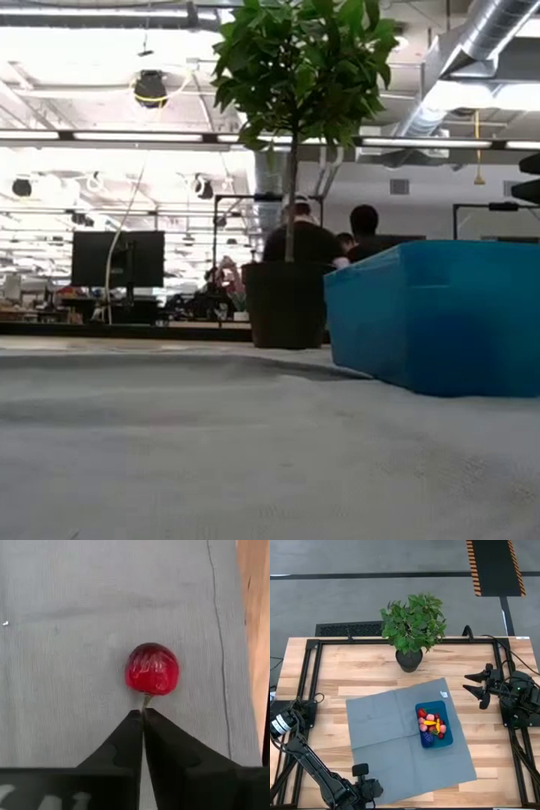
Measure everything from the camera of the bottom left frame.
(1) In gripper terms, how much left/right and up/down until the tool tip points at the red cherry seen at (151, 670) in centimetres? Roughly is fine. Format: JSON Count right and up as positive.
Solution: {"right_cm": 0, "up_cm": 2}
